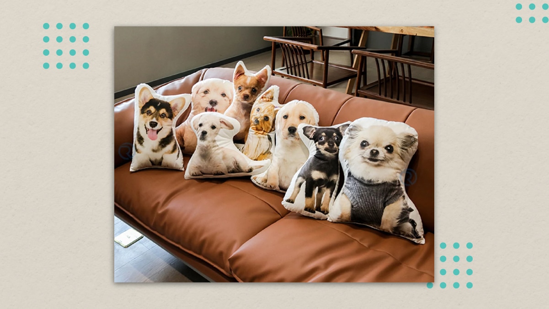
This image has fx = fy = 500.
1. Is distance camera to the brown leather couch smaller than 100 cm? Reply YES or NO.
NO.
2. Find the distance between the dog-shaped pillow at (378, 178) and the camera. [cm]
172 cm.
3. What depth does the camera see the leather sofa cushion at (331, 254) at? [cm]
169 cm.
